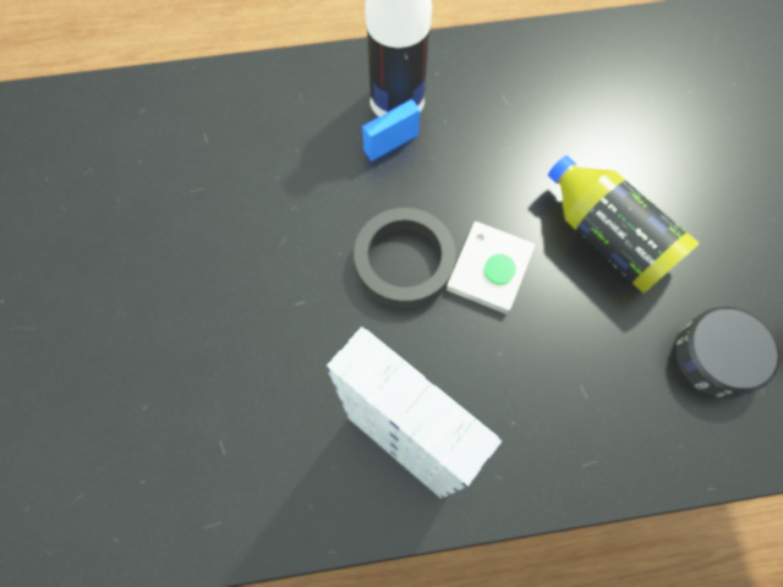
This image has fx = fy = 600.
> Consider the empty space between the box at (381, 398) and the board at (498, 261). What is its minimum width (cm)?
13.0 centimeters
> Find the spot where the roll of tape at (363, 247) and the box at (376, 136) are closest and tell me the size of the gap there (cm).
7.8 centimeters
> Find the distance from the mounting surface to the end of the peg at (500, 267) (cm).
0.6 centimeters
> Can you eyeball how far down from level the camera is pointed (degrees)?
69°
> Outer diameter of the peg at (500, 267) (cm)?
3.3 centimeters
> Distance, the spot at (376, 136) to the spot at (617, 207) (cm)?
25.7 centimeters
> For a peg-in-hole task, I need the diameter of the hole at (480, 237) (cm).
1.1 centimeters
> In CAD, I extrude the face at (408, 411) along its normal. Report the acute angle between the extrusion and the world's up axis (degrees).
0°
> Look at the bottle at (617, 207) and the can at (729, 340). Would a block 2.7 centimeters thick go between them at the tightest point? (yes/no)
yes
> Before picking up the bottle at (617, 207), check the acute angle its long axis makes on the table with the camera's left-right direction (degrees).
50°
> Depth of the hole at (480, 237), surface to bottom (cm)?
0.6 centimeters
